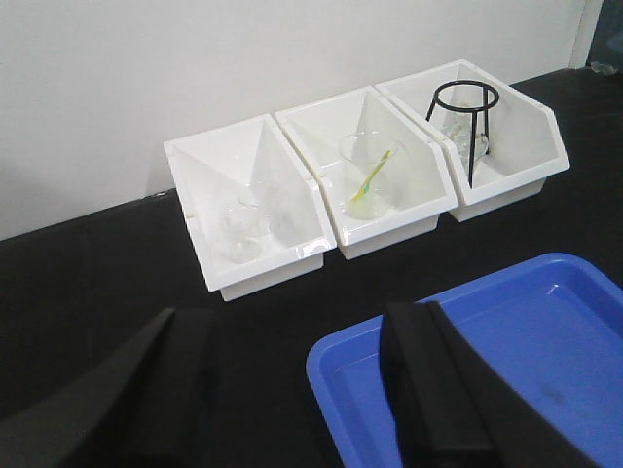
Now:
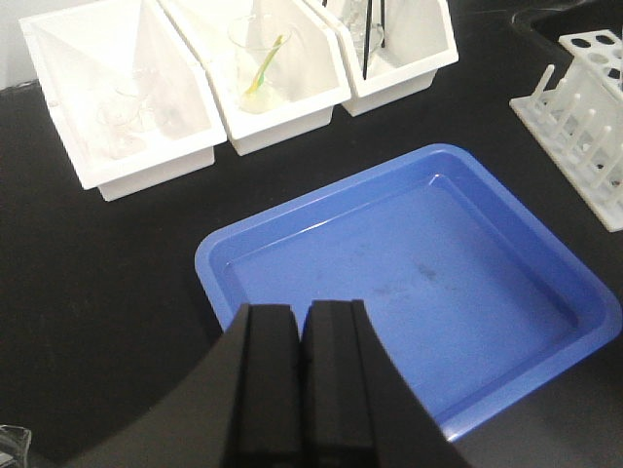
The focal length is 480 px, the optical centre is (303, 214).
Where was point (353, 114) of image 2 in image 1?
[460, 220]
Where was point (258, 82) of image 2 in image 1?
[364, 190]
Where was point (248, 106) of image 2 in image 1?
[355, 212]
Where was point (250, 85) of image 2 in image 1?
[357, 193]
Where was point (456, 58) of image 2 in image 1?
[567, 166]
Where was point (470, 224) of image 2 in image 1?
[599, 341]
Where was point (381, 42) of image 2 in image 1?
[485, 150]
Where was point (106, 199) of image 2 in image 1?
[225, 299]
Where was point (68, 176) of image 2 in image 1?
[195, 278]
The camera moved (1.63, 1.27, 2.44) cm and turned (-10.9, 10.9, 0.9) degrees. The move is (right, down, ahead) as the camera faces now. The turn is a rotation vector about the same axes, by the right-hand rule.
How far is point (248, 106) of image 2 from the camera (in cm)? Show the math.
Match in image 1: (355, 212)
Lens distortion: small
With the camera's turn undone = (355, 212) rotated by (10.9, -10.9, -0.9) degrees = (262, 119)
Shift in x = 262 - 248 = 14 px
Pixels from centre = 262 - 303 = -41 px
Depth = (focal length · move right - pixels from centre · move ahead) / shift = (480 · 1.63 - (-41) · 2.44) / 14 = (782.4 - (-100.04)) / 14 = 882.44 / 14 = 63.0 cm
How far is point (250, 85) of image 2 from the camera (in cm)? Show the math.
Match in image 1: (357, 193)
Lens distortion: small
With the camera's turn undone = (357, 193) rotated by (10.9, -10.9, -0.9) degrees = (264, 99)
Shift in x = 264 - 250 = 14 px
Pixels from centre = 264 - 303 = -39 px
Depth = (focal length · move right - pixels from centre · move ahead) / shift = (480 · 1.63 - (-39) · 2.44) / 14 = (782.4 - (-95.16)) / 14 = 877.56 / 14 = 62.7 cm
